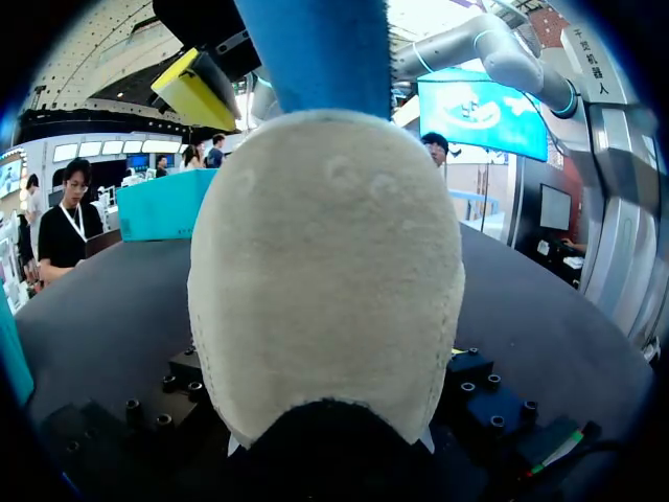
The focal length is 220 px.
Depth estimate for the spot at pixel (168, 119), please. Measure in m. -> 4.441 metres
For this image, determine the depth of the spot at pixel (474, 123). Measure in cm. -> 113.8 centimetres
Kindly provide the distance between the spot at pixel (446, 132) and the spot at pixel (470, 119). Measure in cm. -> 22.7 centimetres
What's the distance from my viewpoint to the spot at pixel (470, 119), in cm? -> 113.8 centimetres
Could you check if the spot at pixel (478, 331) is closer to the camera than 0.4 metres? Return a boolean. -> True
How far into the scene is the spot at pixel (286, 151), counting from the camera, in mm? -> 39 millimetres
